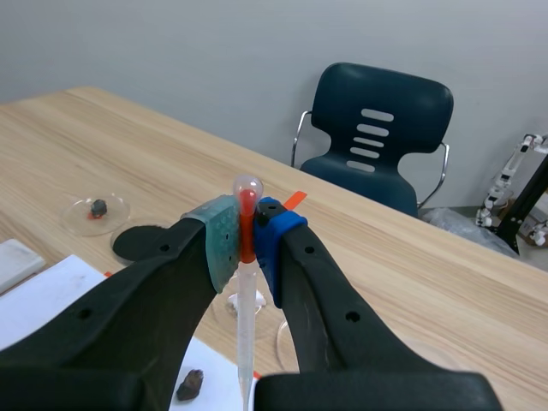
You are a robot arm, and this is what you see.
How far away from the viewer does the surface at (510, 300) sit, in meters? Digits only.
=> 0.475
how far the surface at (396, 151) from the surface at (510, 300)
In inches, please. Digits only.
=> 31.5
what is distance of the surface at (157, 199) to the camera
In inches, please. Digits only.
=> 21.4
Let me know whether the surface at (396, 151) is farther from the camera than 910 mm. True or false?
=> true
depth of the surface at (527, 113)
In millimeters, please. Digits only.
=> 1404
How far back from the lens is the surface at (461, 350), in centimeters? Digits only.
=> 40.1
